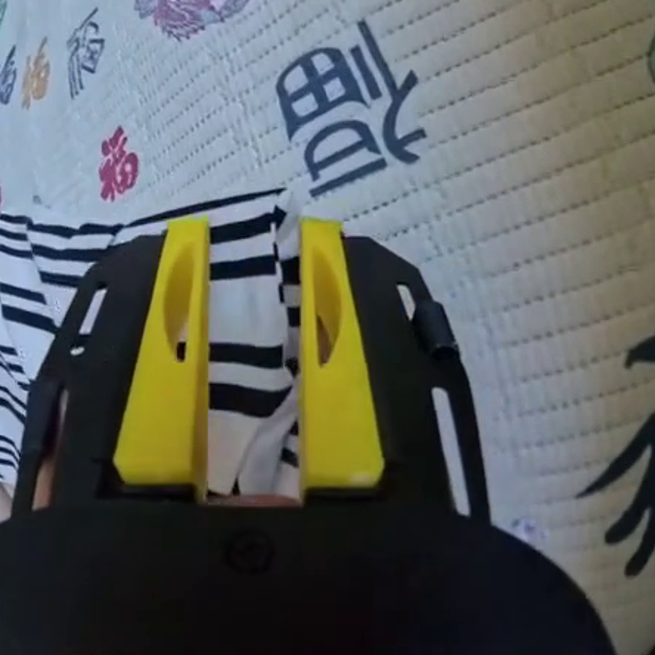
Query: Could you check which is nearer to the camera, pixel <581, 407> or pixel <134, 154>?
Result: pixel <581, 407>
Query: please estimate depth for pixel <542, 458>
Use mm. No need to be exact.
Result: around 169 millimeters
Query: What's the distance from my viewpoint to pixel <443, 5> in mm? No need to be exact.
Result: around 147 millimeters
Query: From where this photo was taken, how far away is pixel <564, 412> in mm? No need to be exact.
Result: around 162 millimeters
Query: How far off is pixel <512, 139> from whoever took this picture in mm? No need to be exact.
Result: around 150 millimeters
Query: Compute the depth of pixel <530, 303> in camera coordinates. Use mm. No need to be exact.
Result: around 161 millimeters
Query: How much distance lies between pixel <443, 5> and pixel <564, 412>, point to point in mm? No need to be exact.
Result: around 184 millimeters
